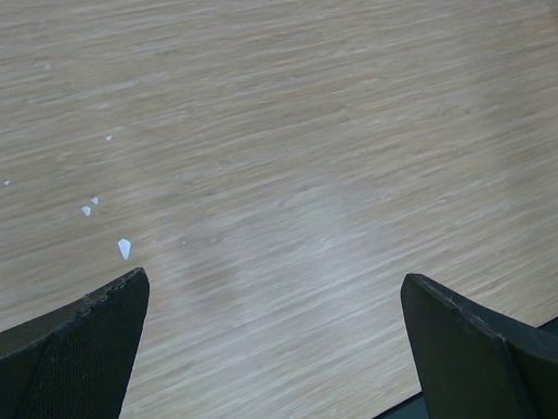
Q1. Less than 20 centimeters between the lens and the spot at (36, 197)?
A: Yes B: No
A1. B

Q2. Less than 70 centimeters between the lens and the spot at (52, 139)?
A: No B: Yes
A2. B

Q3. Less than 30 centimeters between the lens and the spot at (318, 81)?
A: No B: Yes
A3. A

Q4. Less than 5 centimeters between the lens and the spot at (121, 334)?
A: Yes B: No
A4. B

Q5. Less than 20 centimeters between the lens and the spot at (181, 132)?
A: Yes B: No
A5. B

Q6. Less than 17 centimeters between the lens and the spot at (53, 151)?
A: No B: Yes
A6. A

Q7. What's the depth to the spot at (3, 167)?
A: 62.3 centimeters B: 32.6 centimeters
A7. B

